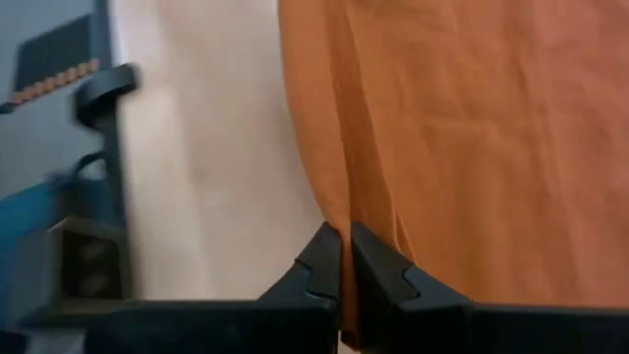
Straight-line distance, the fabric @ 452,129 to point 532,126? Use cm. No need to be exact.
Looks like 4 centimetres.

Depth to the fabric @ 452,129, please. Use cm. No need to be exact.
It's roughly 18 centimetres from the lens.

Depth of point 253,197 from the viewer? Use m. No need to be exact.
Somewhere near 0.19 metres.

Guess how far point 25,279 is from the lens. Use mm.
It's roughly 141 millimetres from the lens.

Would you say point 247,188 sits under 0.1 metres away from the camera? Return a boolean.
false

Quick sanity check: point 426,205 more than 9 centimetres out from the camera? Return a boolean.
true

